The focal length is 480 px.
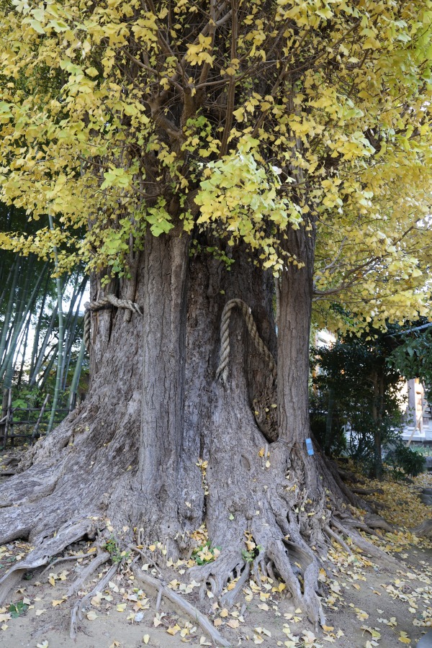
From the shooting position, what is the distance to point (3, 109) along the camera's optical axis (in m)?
3.71

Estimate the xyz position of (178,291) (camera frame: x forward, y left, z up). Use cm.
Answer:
(495, 39, 34)

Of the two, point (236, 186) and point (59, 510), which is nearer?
point (236, 186)

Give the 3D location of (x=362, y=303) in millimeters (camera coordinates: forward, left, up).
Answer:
(6047, -1859, 260)

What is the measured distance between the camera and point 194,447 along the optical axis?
16.9ft

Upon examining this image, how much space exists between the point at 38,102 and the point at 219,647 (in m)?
5.05

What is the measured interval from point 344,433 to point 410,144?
21.2ft

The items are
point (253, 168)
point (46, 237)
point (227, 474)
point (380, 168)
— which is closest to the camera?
point (253, 168)

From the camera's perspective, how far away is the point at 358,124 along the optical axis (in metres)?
4.20

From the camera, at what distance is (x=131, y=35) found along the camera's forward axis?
4523 millimetres

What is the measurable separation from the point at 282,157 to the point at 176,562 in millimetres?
4217

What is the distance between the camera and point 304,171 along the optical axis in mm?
5438

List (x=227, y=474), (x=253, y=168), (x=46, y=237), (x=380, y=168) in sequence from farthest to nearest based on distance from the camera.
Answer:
1. (x=46, y=237)
2. (x=227, y=474)
3. (x=380, y=168)
4. (x=253, y=168)

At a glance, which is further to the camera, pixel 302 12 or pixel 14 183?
pixel 14 183

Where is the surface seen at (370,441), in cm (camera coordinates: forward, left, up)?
(891, -289, -219)

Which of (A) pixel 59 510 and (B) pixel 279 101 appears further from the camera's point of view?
(B) pixel 279 101

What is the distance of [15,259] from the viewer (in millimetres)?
10742

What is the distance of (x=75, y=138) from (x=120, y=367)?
2667mm

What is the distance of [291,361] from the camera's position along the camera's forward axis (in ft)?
18.0

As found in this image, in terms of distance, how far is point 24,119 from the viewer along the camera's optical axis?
12.9 ft

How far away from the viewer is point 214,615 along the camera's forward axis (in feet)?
11.5

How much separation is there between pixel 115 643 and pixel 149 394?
83.3 inches

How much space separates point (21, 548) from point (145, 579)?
1.28 metres
